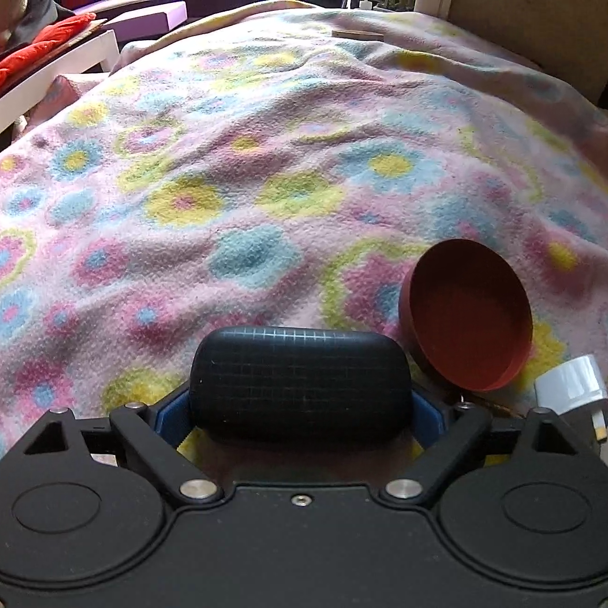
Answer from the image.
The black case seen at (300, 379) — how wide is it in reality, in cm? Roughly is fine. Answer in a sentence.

It measures about 4 cm.

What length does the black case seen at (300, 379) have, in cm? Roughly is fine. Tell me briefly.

Roughly 8 cm at its longest.

